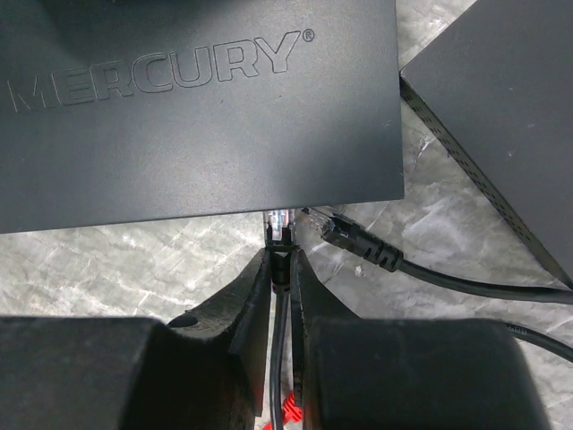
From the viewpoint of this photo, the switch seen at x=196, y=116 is 11.9 centimeters away.
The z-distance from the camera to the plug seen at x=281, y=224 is 13.9 centimeters.
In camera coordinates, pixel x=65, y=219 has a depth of 13.3 centimeters.
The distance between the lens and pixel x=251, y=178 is 12.2 centimeters.
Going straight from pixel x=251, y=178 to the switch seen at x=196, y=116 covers 2.8 centimeters.
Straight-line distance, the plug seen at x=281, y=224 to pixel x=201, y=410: 9.7 centimeters.
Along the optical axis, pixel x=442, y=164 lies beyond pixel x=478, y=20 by 3.5 centimeters.
